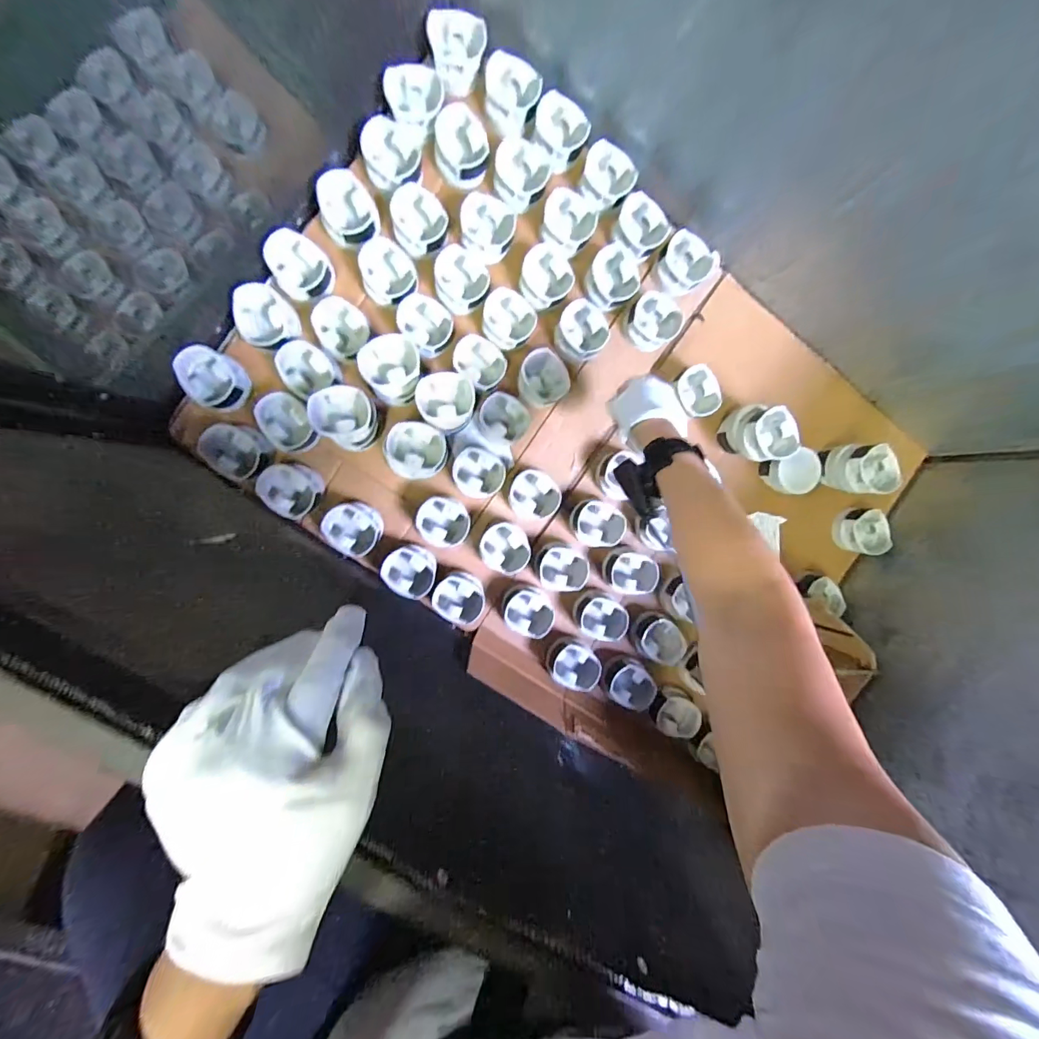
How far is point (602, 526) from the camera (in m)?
0.679
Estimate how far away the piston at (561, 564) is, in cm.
70.2
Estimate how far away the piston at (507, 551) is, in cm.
69.1
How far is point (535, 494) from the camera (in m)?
0.661
